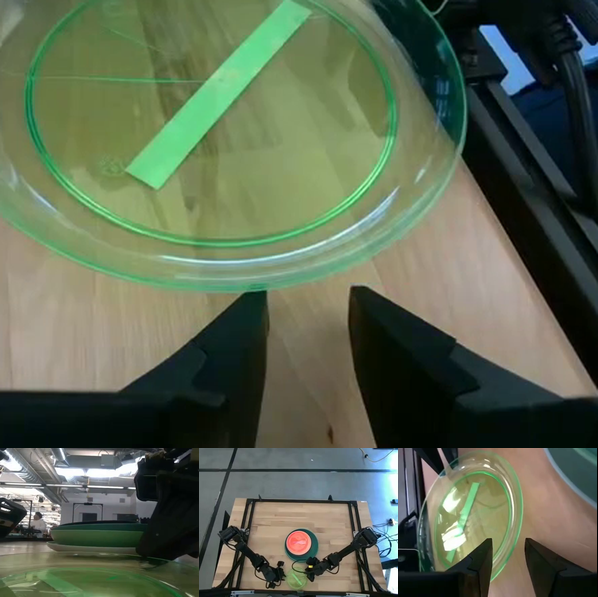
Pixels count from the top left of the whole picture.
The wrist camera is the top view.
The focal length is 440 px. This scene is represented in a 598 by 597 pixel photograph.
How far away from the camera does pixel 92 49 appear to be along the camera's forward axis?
0.137 m

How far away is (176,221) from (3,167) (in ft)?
0.165

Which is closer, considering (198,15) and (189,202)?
(189,202)

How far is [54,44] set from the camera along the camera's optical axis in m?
0.135

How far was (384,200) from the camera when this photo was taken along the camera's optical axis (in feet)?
0.440

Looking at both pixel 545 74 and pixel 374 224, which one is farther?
pixel 545 74

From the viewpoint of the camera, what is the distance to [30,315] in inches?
3.85

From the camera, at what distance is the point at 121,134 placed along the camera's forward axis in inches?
4.95

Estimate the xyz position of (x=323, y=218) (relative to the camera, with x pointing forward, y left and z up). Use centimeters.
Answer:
(12.7, -0.7, 0.2)

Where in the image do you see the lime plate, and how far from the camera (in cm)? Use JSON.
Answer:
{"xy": [208, 129], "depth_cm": 13.2}

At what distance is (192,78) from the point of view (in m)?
0.140

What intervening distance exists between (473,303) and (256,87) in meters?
0.094

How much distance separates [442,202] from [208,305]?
7.9cm

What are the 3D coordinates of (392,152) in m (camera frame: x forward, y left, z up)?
(0.143, -0.030, 0.023)

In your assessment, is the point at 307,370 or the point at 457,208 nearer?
the point at 307,370

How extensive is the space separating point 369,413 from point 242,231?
5.6 centimetres

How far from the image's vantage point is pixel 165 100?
13.4 centimetres

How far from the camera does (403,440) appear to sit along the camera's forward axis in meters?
0.076
